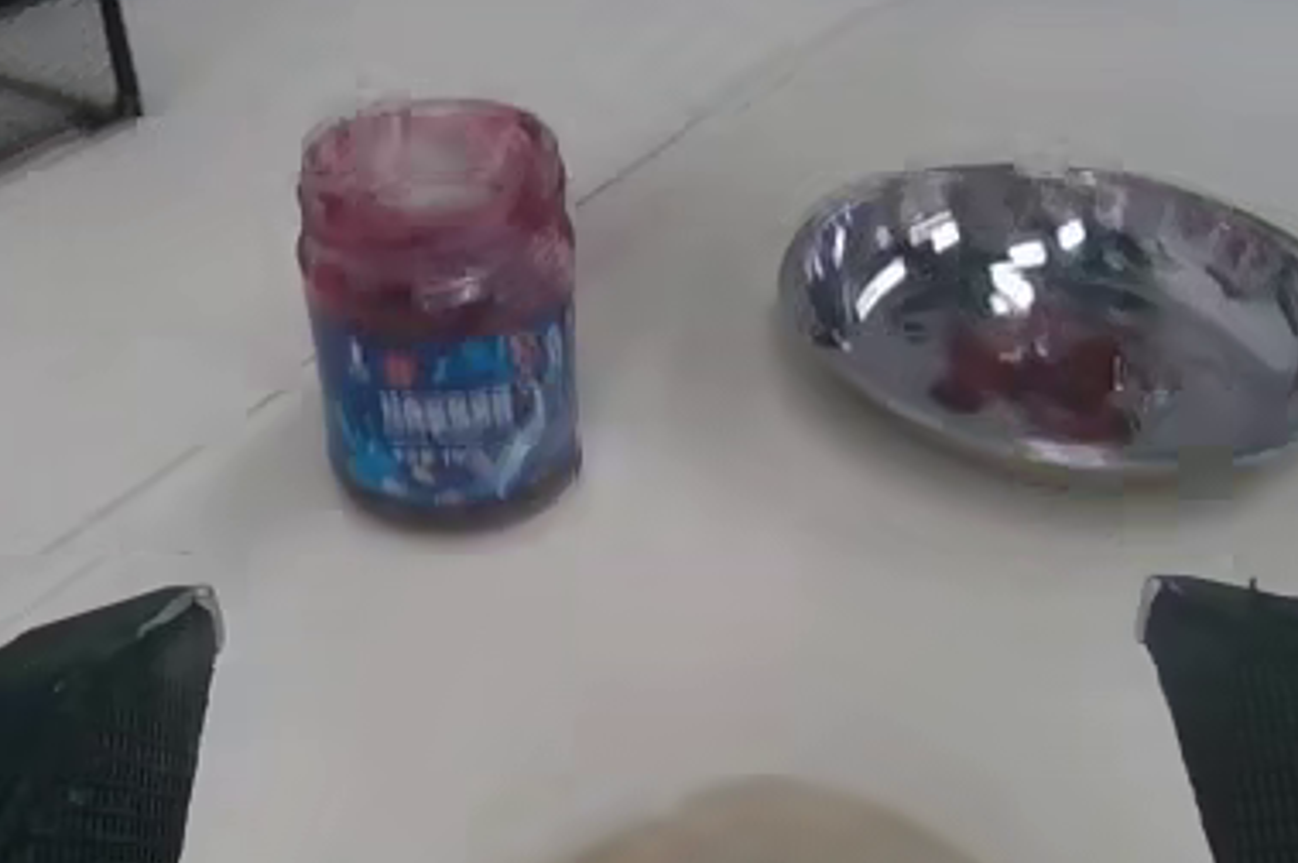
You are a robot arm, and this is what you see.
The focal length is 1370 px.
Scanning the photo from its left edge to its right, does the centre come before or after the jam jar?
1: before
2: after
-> 2
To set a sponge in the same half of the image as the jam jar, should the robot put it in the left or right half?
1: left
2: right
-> 1
